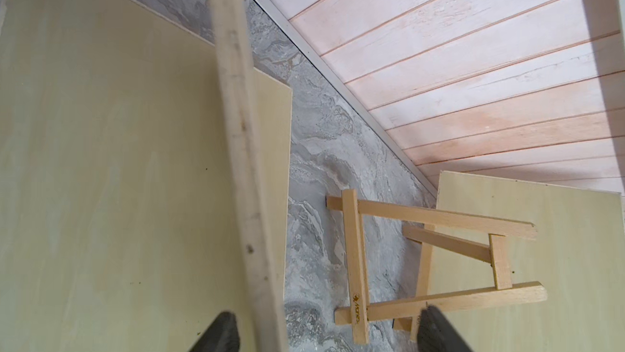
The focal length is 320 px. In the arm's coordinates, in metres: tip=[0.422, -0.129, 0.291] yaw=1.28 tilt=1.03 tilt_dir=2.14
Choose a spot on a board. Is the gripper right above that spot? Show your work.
Board: pixel (89, 273)
Where the gripper would land: (119, 264)
Gap right in the image ≈ -0.017 m
Gap up in the image ≈ -0.003 m
Image right, in the arm's axes = (cos(yaw), sin(yaw)) = (cos(1.28), sin(1.28)) = (0.287, 0.958)
Image up, in the arm's axes = (-sin(yaw), cos(yaw)) = (-0.958, 0.287)
Move = gap right · image right + gap up · image up = -0.017 · (0.287, 0.958) + (-0.003) · (-0.958, 0.287) = (-0.002, -0.017) m
New position = tip + move = (0.422, -0.129) + (-0.002, -0.017) = (0.420, -0.146) m
Length of the move = √((-0.002)² + (-0.017)²) = 0.017 m
Lined up (within 0.02 m)? 0.017 < 0.02, so yes
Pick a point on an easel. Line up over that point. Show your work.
Easel: pixel (508, 293)
Where the gripper would land: (119, 264)
Gap right in the image ≈ 0.362 m
Gap up in the image ≈ -0.049 m
Image right, in the arm's axes = (cos(yaw), sin(yaw)) = (cos(1.28), sin(1.28)) = (0.287, 0.958)
Image up, in the arm's axes = (-sin(yaw), cos(yaw)) = (-0.958, 0.287)
Move = gap right · image right + gap up · image up = 0.362 · (0.287, 0.958) + (-0.049) · (-0.958, 0.287) = (0.151, 0.333) m
New position = tip + move = (0.422, -0.129) + (0.151, 0.333) = (0.573, 0.204) m
Length of the move = √(0.151² + 0.333²) = 0.366 m
Lined up already (within 0.02 m)? 0.366 ≥ 0.02, so no
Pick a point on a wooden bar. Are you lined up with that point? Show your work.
Wooden bar: pixel (489, 224)
Where the gripper would land: (119, 264)
Gap right in the image ≈ 0.341 m
Gap up in the image ≈ 0.024 m
Image right, in the arm's axes = (cos(yaw), sin(yaw)) = (cos(1.28), sin(1.28)) = (0.287, 0.958)
Image up, in the arm's axes = (-sin(yaw), cos(yaw)) = (-0.958, 0.287)
Move = gap right · image right + gap up · image up = 0.341 · (0.287, 0.958) + 0.024 · (-0.958, 0.287) = (0.075, 0.334) m
New position = tip + move = (0.422, -0.129) + (0.075, 0.334) = (0.497, 0.205) m
Length of the move = √(0.075² + 0.334²) = 0.342 m
Lined up (within 0.02 m)? 0.342 ≥ 0.02, so no
